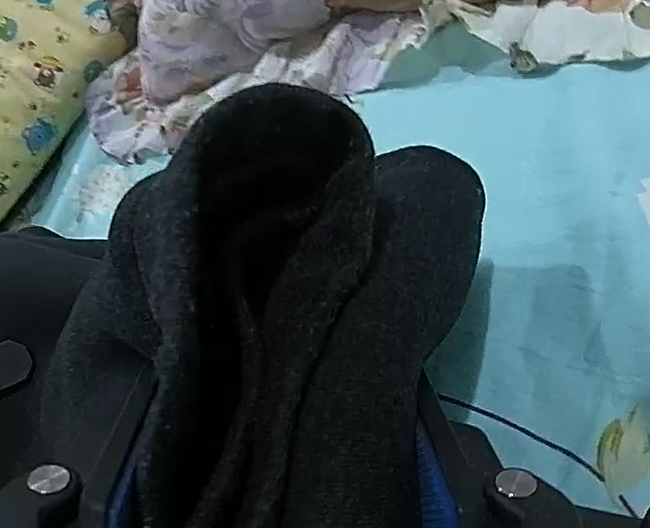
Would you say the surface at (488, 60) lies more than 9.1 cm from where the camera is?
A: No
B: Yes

B

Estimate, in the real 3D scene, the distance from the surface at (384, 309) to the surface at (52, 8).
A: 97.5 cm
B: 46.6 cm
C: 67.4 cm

B

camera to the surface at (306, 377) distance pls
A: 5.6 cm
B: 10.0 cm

B

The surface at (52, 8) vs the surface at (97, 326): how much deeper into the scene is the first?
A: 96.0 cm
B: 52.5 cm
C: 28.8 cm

C

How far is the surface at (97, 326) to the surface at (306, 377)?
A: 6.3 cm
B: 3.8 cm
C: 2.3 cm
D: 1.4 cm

A

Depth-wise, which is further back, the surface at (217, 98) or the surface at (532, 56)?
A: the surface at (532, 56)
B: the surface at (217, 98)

B

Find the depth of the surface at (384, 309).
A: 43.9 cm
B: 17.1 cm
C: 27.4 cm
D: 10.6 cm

D

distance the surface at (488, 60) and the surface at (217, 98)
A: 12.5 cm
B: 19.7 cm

B

